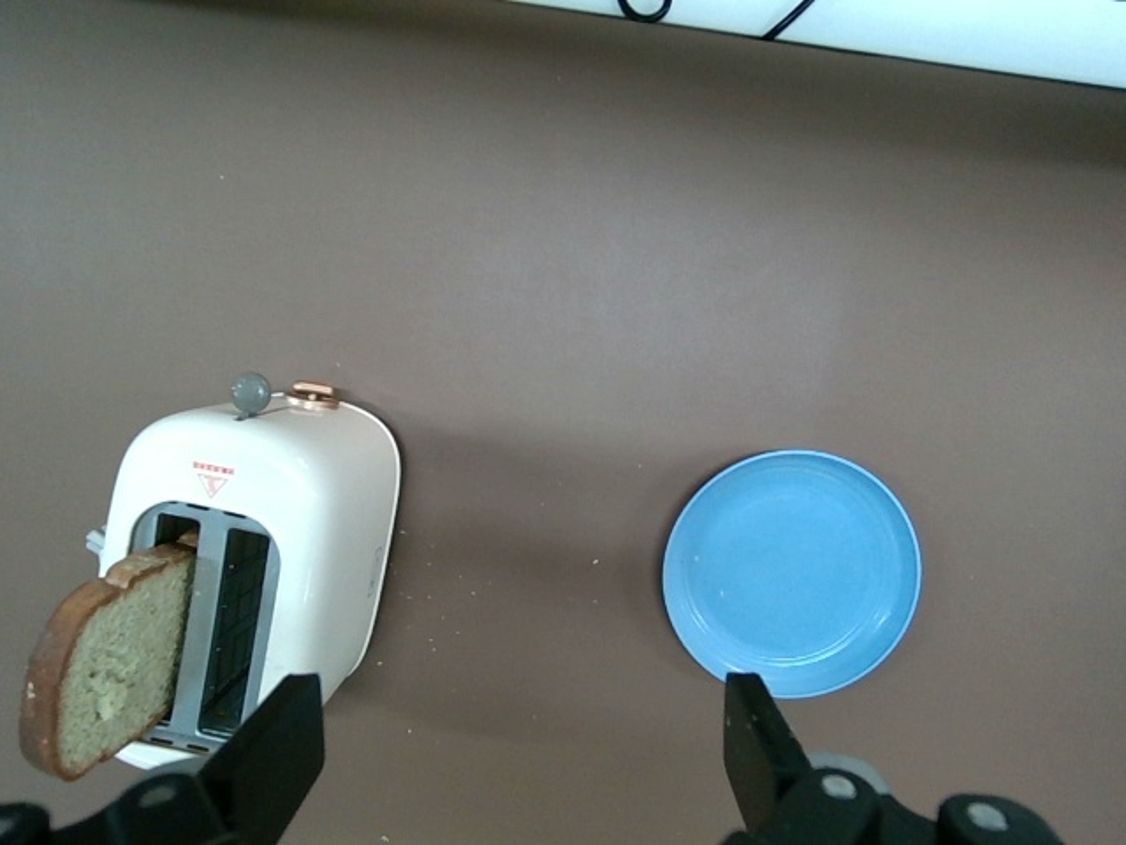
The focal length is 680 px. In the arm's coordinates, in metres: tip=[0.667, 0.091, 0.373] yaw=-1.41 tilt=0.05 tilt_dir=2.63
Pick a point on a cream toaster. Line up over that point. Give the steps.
Cream toaster: pixel (308, 529)
Where the gripper would land: (572, 445)
Gap right in the picture ≈ -0.145 m
Gap up in the picture ≈ -0.021 m
Picture right, in the arm's axes = (cos(yaw), sin(yaw)) = (cos(-1.41), sin(-1.41)) = (0.160, -0.987)
Picture up, in the arm's axes = (-sin(yaw), cos(yaw)) = (0.987, 0.160)
Move = gap right · picture right + gap up · picture up = -0.145 · (0.160, -0.987) + (-0.021) · (0.987, 0.160) = (-0.044, 0.140) m
New position = tip + move = (0.667, 0.091) + (-0.044, 0.140) = (0.623, 0.231) m
Distance to move = √((-0.044)² + 0.140²) = 0.147 m
Lined up already (within 0.02 m)? 0.147 ≥ 0.02, so no
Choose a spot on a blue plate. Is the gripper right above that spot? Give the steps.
Blue plate: pixel (792, 573)
Where the gripper would land: (572, 445)
Gap right in the picture ≈ 0.175 m
Gap up in the picture ≈ -0.104 m
Picture right, in the arm's axes = (cos(yaw), sin(yaw)) = (cos(-1.41), sin(-1.41)) = (0.160, -0.987)
Picture up, in the arm's axes = (-sin(yaw), cos(yaw)) = (0.987, 0.160)
Move = gap right · picture right + gap up · picture up = 0.175 · (0.160, -0.987) + (-0.104) · (0.987, 0.160) = (-0.075, -0.189) m
New position = tip + move = (0.667, 0.091) + (-0.075, -0.189) = (0.592, -0.098) m
Distance to move = √((-0.075)² + (-0.189)²) = 0.203 m
Lined up (within 0.02 m)? 0.203 ≥ 0.02, so no
